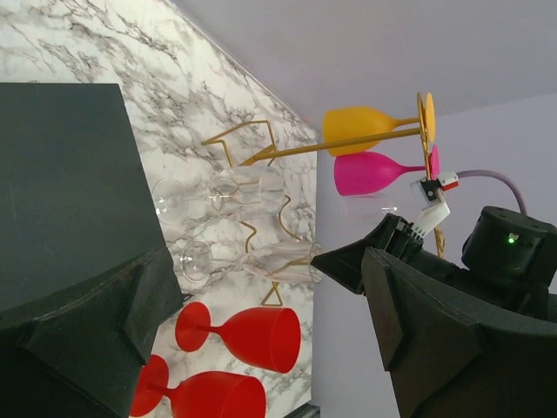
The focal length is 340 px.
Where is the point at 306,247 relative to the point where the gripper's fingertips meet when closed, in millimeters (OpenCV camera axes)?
(39, 26, 293)

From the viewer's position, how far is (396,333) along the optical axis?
112 millimetres

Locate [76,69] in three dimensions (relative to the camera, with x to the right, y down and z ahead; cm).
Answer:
(-23.9, -16.8, 39.3)

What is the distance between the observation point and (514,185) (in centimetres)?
74.0

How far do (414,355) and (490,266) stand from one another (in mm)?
272

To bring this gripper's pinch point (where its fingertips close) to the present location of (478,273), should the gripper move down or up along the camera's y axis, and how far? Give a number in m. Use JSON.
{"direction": "down", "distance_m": 0.040}

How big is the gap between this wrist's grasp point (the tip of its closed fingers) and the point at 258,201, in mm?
250

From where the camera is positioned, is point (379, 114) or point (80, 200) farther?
point (379, 114)

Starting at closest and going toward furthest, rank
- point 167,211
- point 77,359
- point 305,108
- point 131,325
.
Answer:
point 77,359 < point 131,325 < point 167,211 < point 305,108

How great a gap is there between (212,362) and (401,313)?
0.527 metres

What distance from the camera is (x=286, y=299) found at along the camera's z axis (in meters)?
0.784

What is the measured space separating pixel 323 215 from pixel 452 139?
37.8 cm

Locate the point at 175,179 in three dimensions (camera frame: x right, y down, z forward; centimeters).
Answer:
(-16.0, -5.1, 51.5)

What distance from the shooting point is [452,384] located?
0.076 metres

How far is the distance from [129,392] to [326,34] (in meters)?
0.627

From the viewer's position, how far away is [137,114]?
0.463 meters

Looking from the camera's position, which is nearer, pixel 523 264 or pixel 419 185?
pixel 523 264

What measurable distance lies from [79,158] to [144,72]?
19.1 centimetres

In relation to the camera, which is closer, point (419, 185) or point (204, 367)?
point (419, 185)

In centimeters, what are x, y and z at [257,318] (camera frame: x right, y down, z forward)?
(-3.1, 13.6, 44.2)

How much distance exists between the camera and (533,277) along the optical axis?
0.308 metres

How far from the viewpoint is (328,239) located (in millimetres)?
945

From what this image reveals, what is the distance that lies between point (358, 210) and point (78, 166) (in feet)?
1.539

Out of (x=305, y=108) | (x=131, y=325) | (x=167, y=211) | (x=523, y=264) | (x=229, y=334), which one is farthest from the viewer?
(x=305, y=108)

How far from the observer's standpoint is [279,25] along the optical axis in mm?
582

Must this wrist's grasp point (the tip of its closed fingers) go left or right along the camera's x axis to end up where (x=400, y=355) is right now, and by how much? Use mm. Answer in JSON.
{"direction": "right", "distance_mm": 45}

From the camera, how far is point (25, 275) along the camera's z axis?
301 mm
